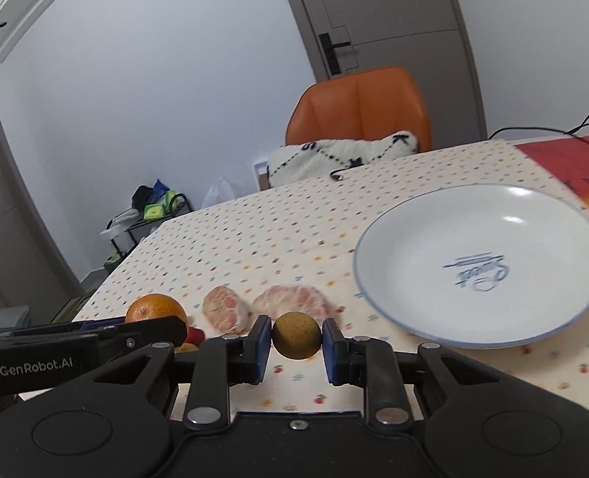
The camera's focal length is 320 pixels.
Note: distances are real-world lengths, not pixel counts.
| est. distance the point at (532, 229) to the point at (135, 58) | 6.9 ft |
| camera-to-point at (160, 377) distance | 0.2 ft |
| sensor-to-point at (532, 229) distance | 0.8 ft |
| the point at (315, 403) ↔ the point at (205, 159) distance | 6.0 ft |
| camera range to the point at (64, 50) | 5.0 ft |
